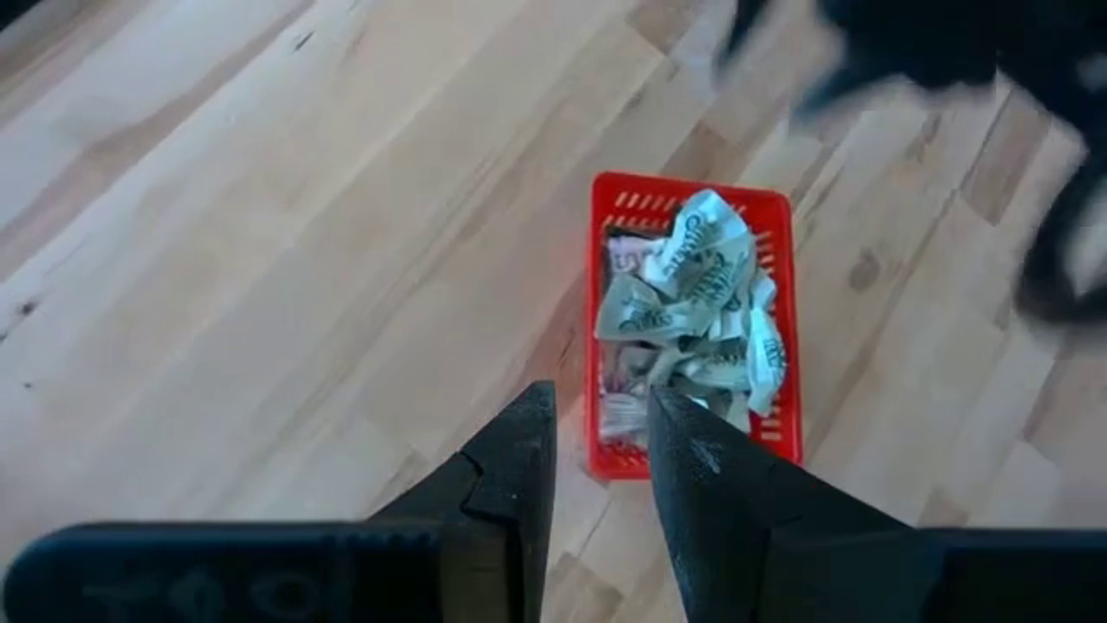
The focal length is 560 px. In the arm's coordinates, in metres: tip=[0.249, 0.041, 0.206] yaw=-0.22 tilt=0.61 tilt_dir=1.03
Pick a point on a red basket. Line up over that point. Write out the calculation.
Red basket: pixel (635, 199)
Spot straight below the gripper: (495, 436)
Gap right in the picture ≈ 0.068 m
Gap up in the picture ≈ 0.126 m
Picture right, in the arm's axes = (cos(yaw), sin(yaw)) = (cos(-0.22), sin(-0.22)) = (0.976, -0.218)
Picture up, in the arm's axes = (-sin(yaw), cos(yaw)) = (0.218, 0.976)
Move = gap right × picture right + gap up × picture up = 0.068 × (0.976, -0.218) + 0.126 × (0.218, 0.976) = (0.094, 0.108) m
Goal = tip + move = (0.249, 0.041) + (0.094, 0.108) = (0.343, 0.149) m
Distance to move = √(0.094² + 0.108²) = 0.143 m
Lined up to begin with (within 0.02 m)? 0.143 ≥ 0.02, so no
